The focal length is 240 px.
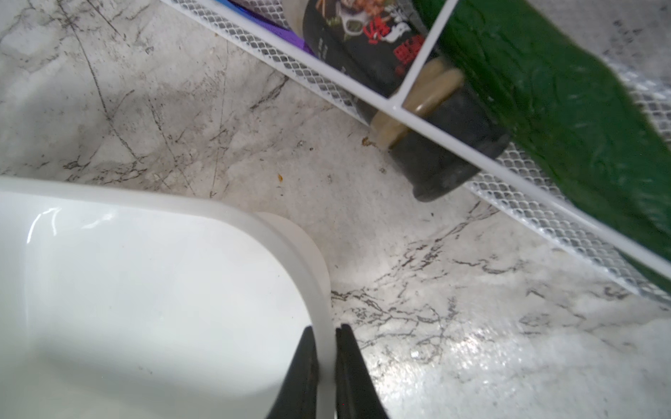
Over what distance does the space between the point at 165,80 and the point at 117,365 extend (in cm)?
18.0

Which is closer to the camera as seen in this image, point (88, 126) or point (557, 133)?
point (557, 133)

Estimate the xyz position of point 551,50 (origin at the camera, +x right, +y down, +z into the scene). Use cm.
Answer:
(7.8, -5.4, 8.9)

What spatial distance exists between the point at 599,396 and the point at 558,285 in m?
0.054

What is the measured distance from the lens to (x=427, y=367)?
0.445ft

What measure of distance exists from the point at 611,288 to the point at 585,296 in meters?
0.011

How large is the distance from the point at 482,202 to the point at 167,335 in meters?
0.205

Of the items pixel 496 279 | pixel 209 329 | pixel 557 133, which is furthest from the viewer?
pixel 209 329

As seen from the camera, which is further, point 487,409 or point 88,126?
point 88,126

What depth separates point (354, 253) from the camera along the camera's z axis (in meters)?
0.138

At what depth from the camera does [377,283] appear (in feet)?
0.450

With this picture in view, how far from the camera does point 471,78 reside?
0.101 m

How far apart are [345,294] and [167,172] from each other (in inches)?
5.32

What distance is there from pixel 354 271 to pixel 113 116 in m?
0.187

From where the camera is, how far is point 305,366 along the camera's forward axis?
72 mm

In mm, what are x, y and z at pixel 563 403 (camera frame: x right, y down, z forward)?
(115, 91, 127)

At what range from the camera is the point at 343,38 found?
93 mm

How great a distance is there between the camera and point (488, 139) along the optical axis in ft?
0.282

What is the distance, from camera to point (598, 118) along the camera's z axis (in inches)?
3.43

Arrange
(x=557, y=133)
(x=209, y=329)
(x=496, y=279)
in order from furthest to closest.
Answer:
(x=209, y=329) → (x=496, y=279) → (x=557, y=133)

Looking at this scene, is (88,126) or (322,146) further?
(88,126)

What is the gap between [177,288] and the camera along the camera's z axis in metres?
0.155

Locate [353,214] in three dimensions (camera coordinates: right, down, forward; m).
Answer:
(0.010, 0.002, 0.137)
